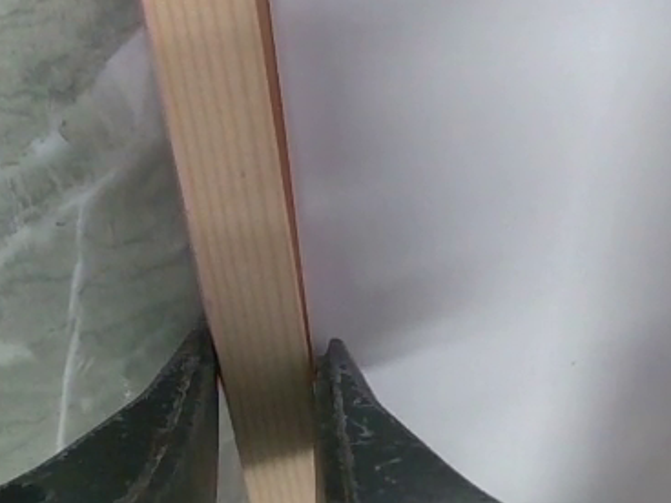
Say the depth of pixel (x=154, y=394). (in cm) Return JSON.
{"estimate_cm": 10.5}
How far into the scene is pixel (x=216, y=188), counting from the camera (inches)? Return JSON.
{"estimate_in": 4.6}
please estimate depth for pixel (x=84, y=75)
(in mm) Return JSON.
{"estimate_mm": 123}
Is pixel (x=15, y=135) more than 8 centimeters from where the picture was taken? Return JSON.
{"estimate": true}
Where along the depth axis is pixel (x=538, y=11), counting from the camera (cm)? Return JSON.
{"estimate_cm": 13.7}
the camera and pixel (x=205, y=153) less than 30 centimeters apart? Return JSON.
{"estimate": true}
